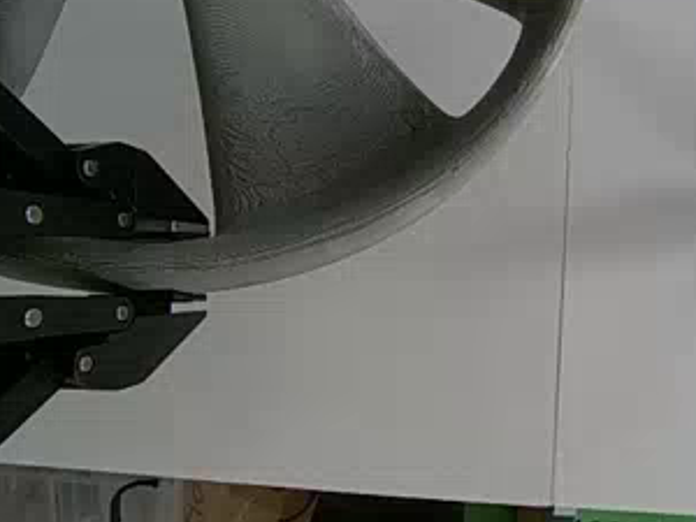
- Distance of the surface at x=602, y=390 relative to the surface at x=639, y=344 (mm)? Leave out the unit.
= 54
- Less than 1000 millimetres from the camera: is that where the surface at x=435, y=279 is? Yes or no?
= Yes.
- I need to know if the surface at x=662, y=12 is closer than 900 millimetres to the camera. Yes or no?
= Yes.
- how far away is the surface at x=602, y=390 from the camera in this shot
Answer in mm. Leave out the unit.
= 430
